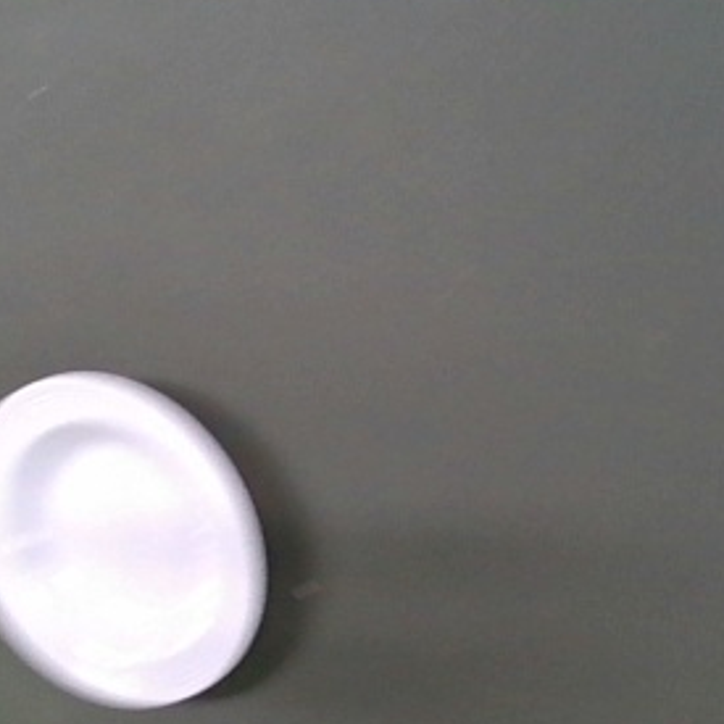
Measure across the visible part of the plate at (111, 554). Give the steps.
Actual span ≈ 21.9 cm
Edges: (14, 396), (206, 685)
Apparent span = √((206 − 14)² + (685 − 396)²) = 347 px
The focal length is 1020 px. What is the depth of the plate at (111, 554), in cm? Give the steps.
Distance = focal length × actual span ÷ apparent span = 1020 × 21.9 ÷ 347 = 64.4 cm
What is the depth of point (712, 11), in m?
0.450
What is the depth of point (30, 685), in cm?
76.6
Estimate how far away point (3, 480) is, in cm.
66.7
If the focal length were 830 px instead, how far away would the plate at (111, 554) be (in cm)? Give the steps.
Distance = focal length × actual span ÷ apparent span = 830 × 21.9 ÷ 347 = 52.4 cm
